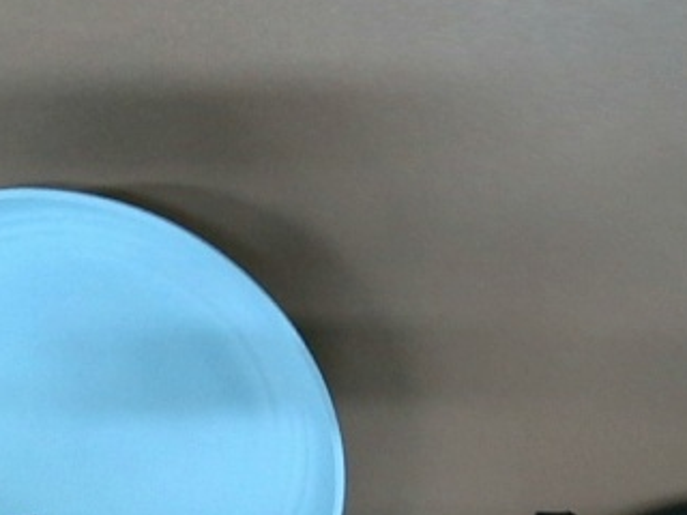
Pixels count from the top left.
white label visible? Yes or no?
no
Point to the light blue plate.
(63, 440)
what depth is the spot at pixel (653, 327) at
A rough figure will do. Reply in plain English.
I'd say 30 centimeters.
